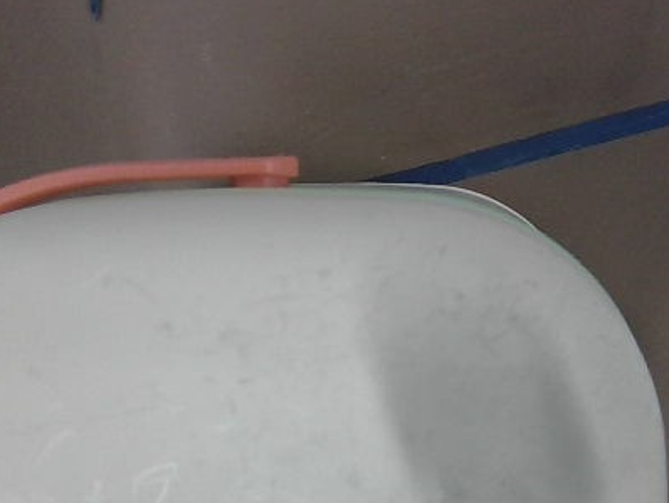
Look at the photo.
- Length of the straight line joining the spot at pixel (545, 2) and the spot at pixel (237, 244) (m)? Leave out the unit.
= 0.21
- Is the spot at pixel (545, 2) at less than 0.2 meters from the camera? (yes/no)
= No
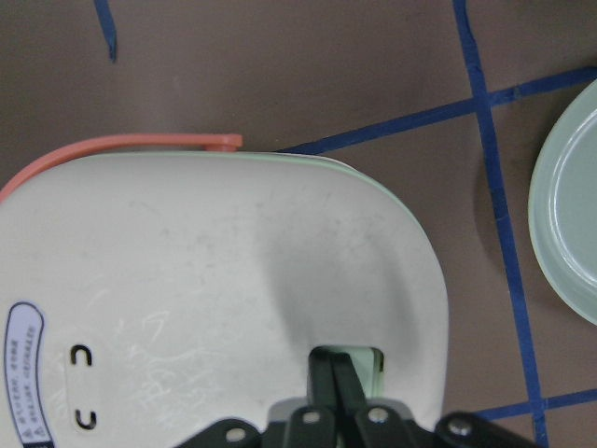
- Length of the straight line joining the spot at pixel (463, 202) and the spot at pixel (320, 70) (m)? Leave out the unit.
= 0.14
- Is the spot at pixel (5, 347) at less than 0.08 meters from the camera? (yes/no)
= No
